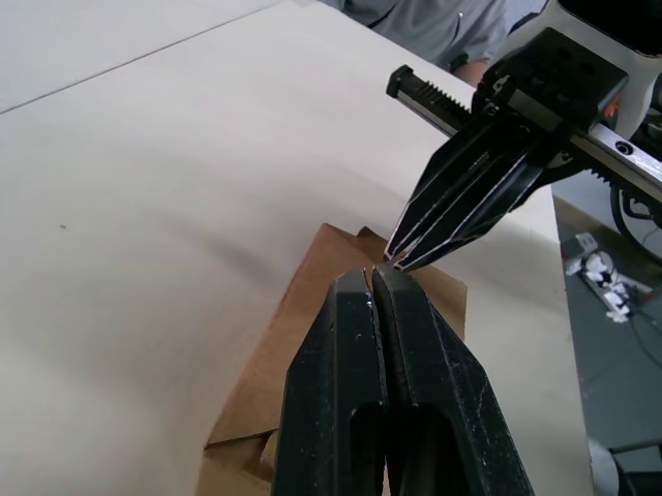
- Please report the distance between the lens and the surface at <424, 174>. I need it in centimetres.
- About 13.4 centimetres.
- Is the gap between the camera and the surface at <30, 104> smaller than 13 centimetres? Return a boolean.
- False
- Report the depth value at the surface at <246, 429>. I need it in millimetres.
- About 100 millimetres.
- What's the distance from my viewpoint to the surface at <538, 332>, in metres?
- About 0.246 metres.
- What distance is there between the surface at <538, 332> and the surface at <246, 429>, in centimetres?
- About 20.8 centimetres.
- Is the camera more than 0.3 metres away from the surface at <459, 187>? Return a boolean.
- False
